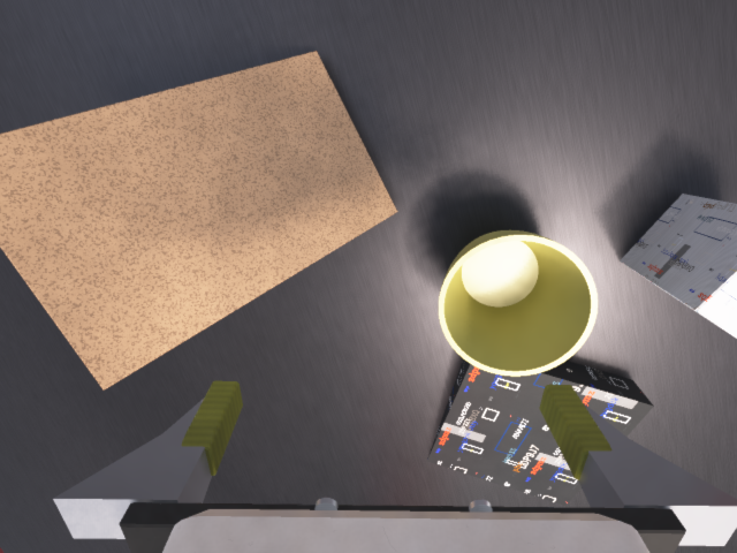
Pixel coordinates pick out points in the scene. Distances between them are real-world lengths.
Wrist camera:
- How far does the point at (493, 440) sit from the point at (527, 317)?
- About 11.6 cm
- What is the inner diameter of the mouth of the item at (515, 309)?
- About 8.1 cm
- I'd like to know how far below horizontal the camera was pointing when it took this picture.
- About 70 deg
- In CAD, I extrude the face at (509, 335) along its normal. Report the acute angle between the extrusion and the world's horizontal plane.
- About 11 deg
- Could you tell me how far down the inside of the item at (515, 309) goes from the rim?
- About 7.3 cm
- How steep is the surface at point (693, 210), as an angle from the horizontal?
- About 90 deg
